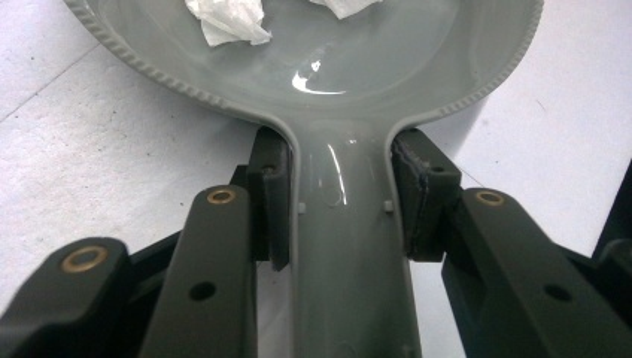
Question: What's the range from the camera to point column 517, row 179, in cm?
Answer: Close to 13.0cm.

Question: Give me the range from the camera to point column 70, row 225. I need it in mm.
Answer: Somewhere near 96mm.

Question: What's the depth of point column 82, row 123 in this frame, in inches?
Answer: 4.1in, roughly.

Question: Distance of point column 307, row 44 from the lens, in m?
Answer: It's about 0.114m away.

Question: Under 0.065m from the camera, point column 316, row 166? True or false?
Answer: false

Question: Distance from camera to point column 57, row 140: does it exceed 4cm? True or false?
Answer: true

